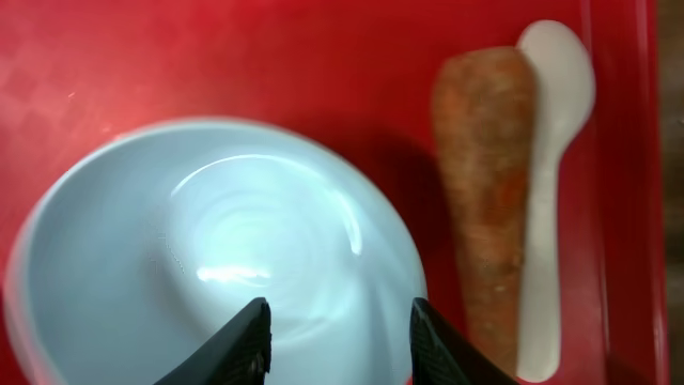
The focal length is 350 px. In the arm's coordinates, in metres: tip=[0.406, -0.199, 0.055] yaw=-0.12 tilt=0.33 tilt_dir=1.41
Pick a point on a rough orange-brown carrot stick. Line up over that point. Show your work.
Rough orange-brown carrot stick: at (485, 89)
Spot straight below the gripper: (338, 268)
Error right in the picture ≈ 0.047 m
Error up in the picture ≈ 0.065 m
Picture right, in the arm's axes = (cos(yaw), sin(yaw)) = (cos(-0.12), sin(-0.12)) = (0.993, -0.120)
Picture up, in the arm's axes = (-sin(yaw), cos(yaw)) = (0.120, 0.993)
Move = error right × picture right + error up × picture up = 0.047 × (0.993, -0.120) + 0.065 × (0.120, 0.993) = (0.054, 0.059) m
Goal = tip + move = (0.406, -0.199) + (0.054, 0.059) = (0.460, -0.140) m
Distance to move = √(0.054² + 0.059²) = 0.080 m
Already lined up (within 0.02 m)? 0.080 ≥ 0.02, so no
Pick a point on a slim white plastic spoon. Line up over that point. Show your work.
Slim white plastic spoon: at (552, 47)
Spot straight below the gripper: (338, 268)
Error right in the picture ≈ 0.084 m
Error up in the picture ≈ 0.087 m
Picture right, in the arm's axes = (cos(yaw), sin(yaw)) = (cos(-0.12), sin(-0.12)) = (0.993, -0.120)
Picture up, in the arm's axes = (-sin(yaw), cos(yaw)) = (0.120, 0.993)
Move = error right × picture right + error up × picture up = 0.084 × (0.993, -0.120) + 0.087 × (0.120, 0.993) = (0.094, 0.076) m
Goal = tip + move = (0.406, -0.199) + (0.094, 0.076) = (0.500, -0.123) m
Distance to move = √(0.094² + 0.076²) = 0.121 m
Already lined up (within 0.02 m)? 0.121 ≥ 0.02, so no
